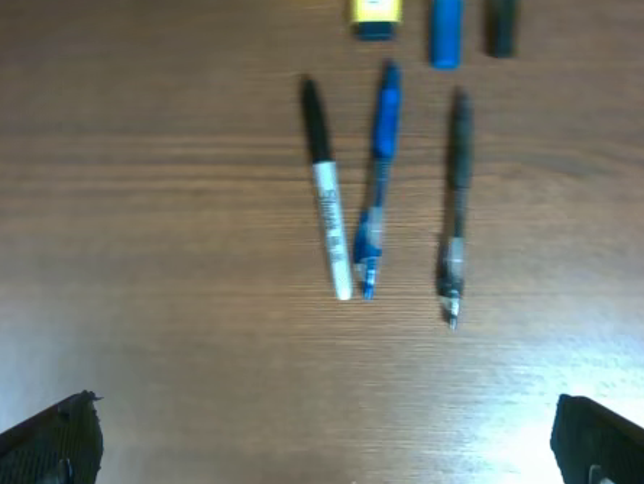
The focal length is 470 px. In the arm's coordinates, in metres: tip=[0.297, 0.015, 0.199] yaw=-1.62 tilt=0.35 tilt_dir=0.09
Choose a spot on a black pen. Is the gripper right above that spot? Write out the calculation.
Black pen: at (317, 138)
Where the gripper would land: (349, 274)
Gap right in the picture ≈ -0.020 m
Gap up in the picture ≈ 0.084 m
Picture right, in the arm's axes = (cos(yaw), sin(yaw)) = (cos(-1.62), sin(-1.62)) = (-0.049, -0.999)
Picture up, in the arm's axes = (-sin(yaw), cos(yaw)) = (0.999, -0.049)
Move = gap right × picture right + gap up × picture up = -0.020 × (-0.049, -0.999) + 0.084 × (0.999, -0.049) = (0.085, 0.016) m
Goal = tip + move = (0.297, 0.015) + (0.085, 0.016) = (0.382, 0.031) m
Length of the move = √(0.085² + 0.016²) = 0.086 m
Lined up (within 0.02 m)? 0.086 ≥ 0.02, so no
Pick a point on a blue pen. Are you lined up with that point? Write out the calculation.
Blue pen: at (369, 238)
Where the gripper would land: (349, 274)
Gap right in the picture ≈ 0.012 m
Gap up in the picture ≈ 0.023 m
Picture right, in the arm's axes = (cos(yaw), sin(yaw)) = (cos(-1.62), sin(-1.62)) = (-0.049, -0.999)
Picture up, in the arm's axes = (-sin(yaw), cos(yaw)) = (0.999, -0.049)
Move = gap right × picture right + gap up × picture up = 0.012 × (-0.049, -0.999) + 0.023 × (0.999, -0.049) = (0.022, -0.013) m
Goal = tip + move = (0.297, 0.015) + (0.022, -0.013) = (0.319, 0.002) m
Length of the move = √(0.022² + (-0.013)²) = 0.026 m
Lined up (within 0.02 m)? 0.026 ≥ 0.02, so no
